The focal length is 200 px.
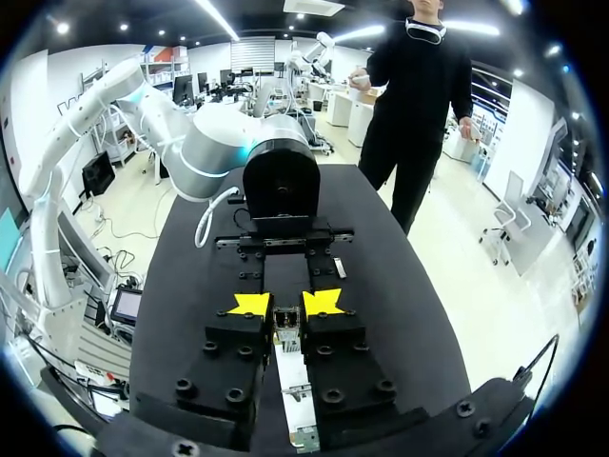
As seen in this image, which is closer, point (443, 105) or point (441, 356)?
point (441, 356)

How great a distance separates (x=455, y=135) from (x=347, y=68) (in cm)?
373.5

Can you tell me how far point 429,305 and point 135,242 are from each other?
2.035 metres

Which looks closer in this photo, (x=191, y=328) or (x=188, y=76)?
(x=191, y=328)

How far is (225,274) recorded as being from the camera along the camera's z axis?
15.95 inches

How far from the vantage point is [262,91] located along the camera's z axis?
2134 millimetres

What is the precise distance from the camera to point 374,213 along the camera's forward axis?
55.9 cm

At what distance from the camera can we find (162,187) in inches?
79.47

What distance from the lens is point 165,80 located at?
3450mm

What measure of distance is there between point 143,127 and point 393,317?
0.661 m

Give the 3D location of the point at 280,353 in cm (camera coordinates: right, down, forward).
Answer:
(-2.3, 22.2, 28.9)

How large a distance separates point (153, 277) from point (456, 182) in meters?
3.701

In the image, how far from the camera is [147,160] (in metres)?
2.597

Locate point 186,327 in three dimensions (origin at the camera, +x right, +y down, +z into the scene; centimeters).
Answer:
(-20.5, 20.3, 30.8)

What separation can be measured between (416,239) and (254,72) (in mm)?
4728

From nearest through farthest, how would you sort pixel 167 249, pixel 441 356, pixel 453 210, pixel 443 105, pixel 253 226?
pixel 253 226
pixel 441 356
pixel 167 249
pixel 443 105
pixel 453 210

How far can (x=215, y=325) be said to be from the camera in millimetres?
72

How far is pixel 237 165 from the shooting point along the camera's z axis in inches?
12.28

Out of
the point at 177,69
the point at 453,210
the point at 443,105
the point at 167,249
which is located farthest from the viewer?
the point at 177,69

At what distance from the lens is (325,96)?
14.013 ft

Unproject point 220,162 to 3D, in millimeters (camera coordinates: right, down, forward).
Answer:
(-115, -95, 293)

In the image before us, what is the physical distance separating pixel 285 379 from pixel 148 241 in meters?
1.724

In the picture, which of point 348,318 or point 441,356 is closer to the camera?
point 348,318
